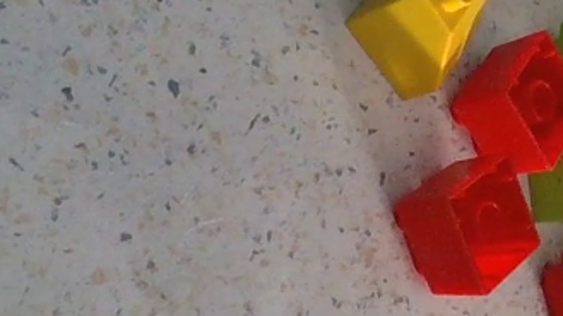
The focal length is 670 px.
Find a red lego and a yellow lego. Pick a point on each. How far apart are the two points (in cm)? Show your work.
Red lego: pixel (466, 222), depth ~ 18.9 cm
Yellow lego: pixel (416, 17), depth ~ 17.8 cm
Offset in the image plane ~ 5.7 cm
Depth offset = 18.9 - 17.8 = 1.1 cm
Straight-line distance = sqrt(offset in the image plane**2 + depth offset**2) = sqrt(5.7**2 + 1.1**2) = 5.8 cm
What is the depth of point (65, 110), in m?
0.153
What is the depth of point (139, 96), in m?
0.162
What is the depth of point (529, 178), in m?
0.237
